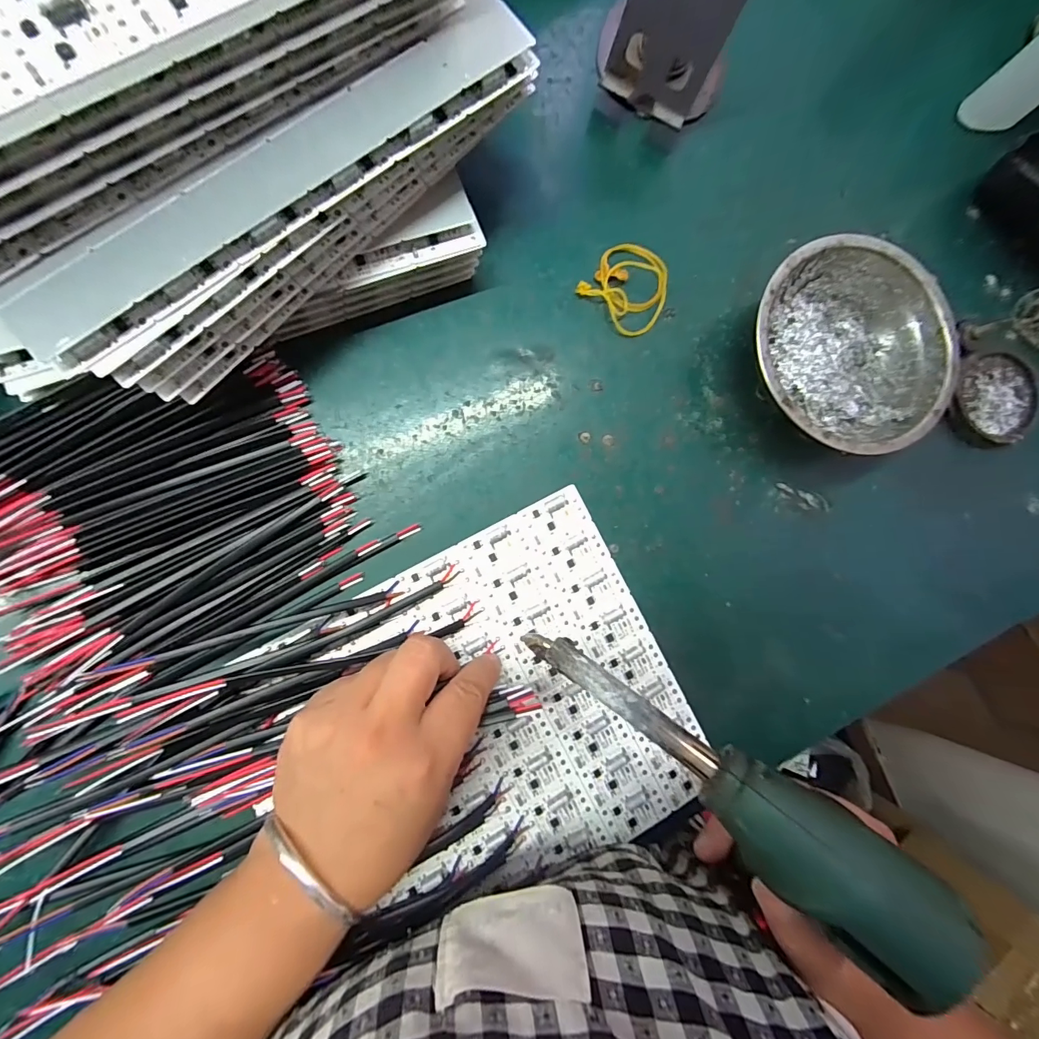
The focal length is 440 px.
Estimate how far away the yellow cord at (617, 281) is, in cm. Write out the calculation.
Edge pixels: (664, 262), (612, 325)
Real size ≈ 5.2 cm
Size in pixels = √((664 − 612)² + (325 − 262)²) = 82 px
Depth = focal length × real size / size in pixels = 440 × 5.2 / 82 = 27.9 cm
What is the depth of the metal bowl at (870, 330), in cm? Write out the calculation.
Edge pixels: (857, 234), (857, 455)
Real size ≈ 13.8 cm
Size in pixels = 455 − 234 = 221 px
Depth = focal length × real size / size in pixels = 440 × 13.8 / 221 = 27.5 cm
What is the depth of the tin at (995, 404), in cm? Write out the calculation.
Edge pixels: (995, 352), (995, 446)
Real size ≈ 6.6 cm
Size in pixels = 446 − 352 = 94 px
Depth = focal length × real size / size in pixels = 440 × 6.6 / 94 = 30.9 cm
